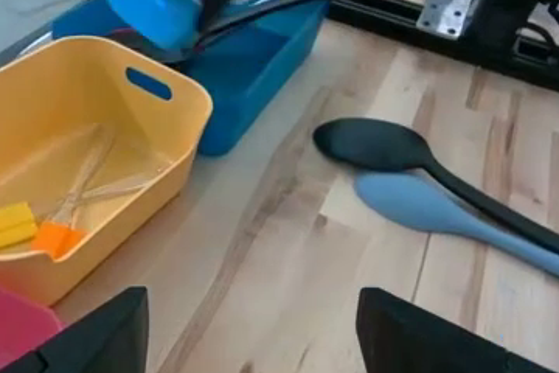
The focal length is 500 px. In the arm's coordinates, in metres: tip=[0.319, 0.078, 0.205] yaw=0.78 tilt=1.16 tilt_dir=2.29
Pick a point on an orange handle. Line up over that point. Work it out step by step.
Orange handle: at (55, 238)
Spot straight below the gripper: below the image
Offset right in the image ≈ -0.099 m
Offset up in the image ≈ 0.181 m
Image right, in the arm's axes = (cos(yaw), sin(yaw)) = (cos(0.78), sin(0.78)) = (0.711, 0.703)
Image up, in the arm's axes = (-sin(yaw), cos(yaw)) = (-0.703, 0.711)
Move = offset right × image right + offset up × image up = -0.099 × (0.711, 0.703) + 0.181 × (-0.703, 0.711) = (-0.198, 0.059) m
Target = tip + move = (0.319, 0.078) + (-0.198, 0.059) = (0.121, 0.137) m
Distance to move = √((-0.198)² + 0.059²) = 0.207 m
Lined up to begin with (within 0.02 m)? 0.207 ≥ 0.02, so no
